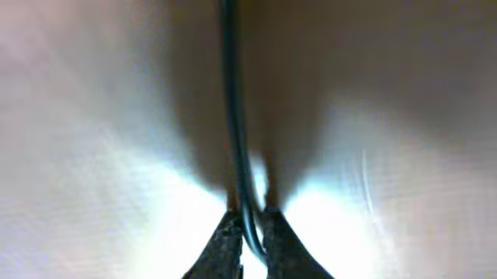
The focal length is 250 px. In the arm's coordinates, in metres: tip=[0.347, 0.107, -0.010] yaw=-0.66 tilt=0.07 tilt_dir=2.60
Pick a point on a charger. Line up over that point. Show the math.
Charger: at (231, 108)
Going straight down, the gripper lands at: (245, 227)
Error right in the picture ≈ -0.005 m
Error up in the picture ≈ 0.047 m
Picture right, in the arm's axes = (cos(yaw), sin(yaw)) = (cos(-0.66), sin(-0.66)) = (0.790, -0.613)
Picture up, in the arm's axes = (-sin(yaw), cos(yaw)) = (0.613, 0.790)
Move = error right · picture right + error up · picture up = -0.005 · (0.790, -0.613) + 0.047 · (0.613, 0.790) = (0.025, 0.040) m
Goal = tip + move = (0.347, 0.107) + (0.025, 0.040) = (0.372, 0.147) m
Length of the move = √(0.025² + 0.040²) = 0.047 m
Lined up before the move (within 0.02 m)? 0.047 ≥ 0.02, so no
